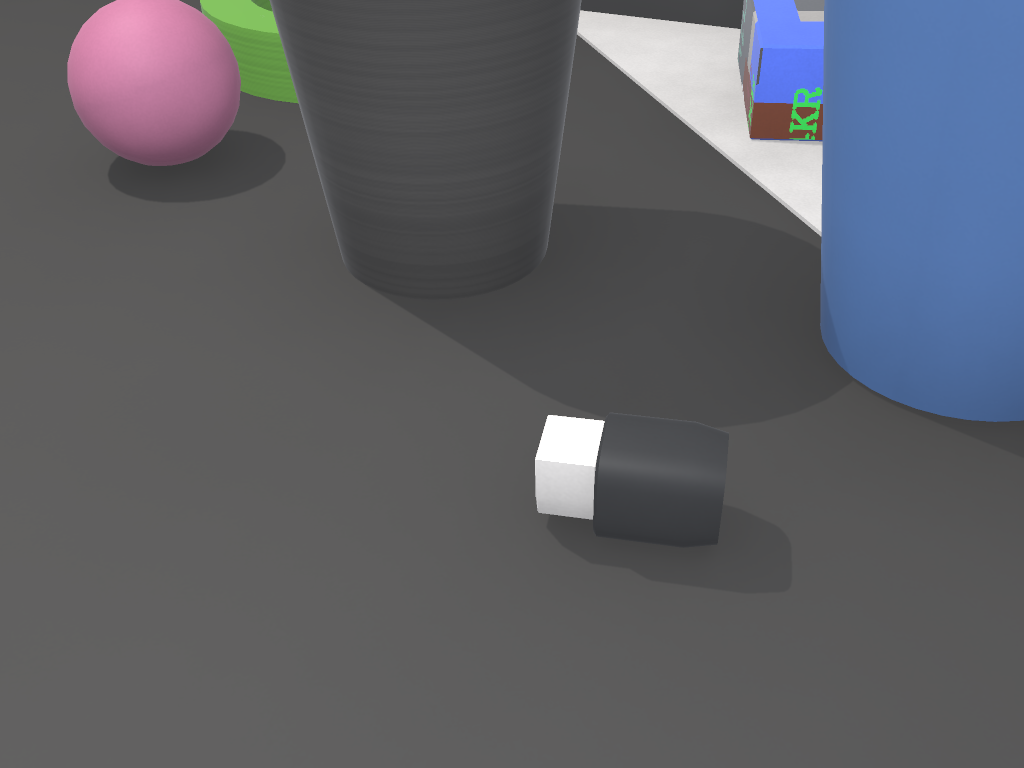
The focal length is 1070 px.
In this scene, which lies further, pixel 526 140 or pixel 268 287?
pixel 268 287

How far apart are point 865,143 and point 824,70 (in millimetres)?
23

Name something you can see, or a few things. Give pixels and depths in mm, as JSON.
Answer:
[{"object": "ball", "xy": [154, 81], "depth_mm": 300}]

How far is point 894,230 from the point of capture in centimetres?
20.5

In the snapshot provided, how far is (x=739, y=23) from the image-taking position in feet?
1.372

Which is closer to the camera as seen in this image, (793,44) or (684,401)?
(684,401)

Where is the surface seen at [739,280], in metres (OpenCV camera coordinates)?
(0.058, -0.026, 0.272)

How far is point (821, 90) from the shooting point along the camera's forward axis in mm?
324

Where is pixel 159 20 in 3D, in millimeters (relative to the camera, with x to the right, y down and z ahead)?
(-99, -103, 303)

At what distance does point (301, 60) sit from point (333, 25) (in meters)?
0.017

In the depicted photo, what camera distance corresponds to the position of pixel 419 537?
0.659 feet

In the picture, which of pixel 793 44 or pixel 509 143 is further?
pixel 793 44

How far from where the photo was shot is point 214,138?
32.2cm

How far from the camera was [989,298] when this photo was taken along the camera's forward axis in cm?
20.2

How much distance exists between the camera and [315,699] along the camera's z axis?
0.565 feet

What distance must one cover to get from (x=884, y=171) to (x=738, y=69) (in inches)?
7.85

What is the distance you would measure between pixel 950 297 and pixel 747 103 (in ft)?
0.530

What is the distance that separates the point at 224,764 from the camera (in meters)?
0.163
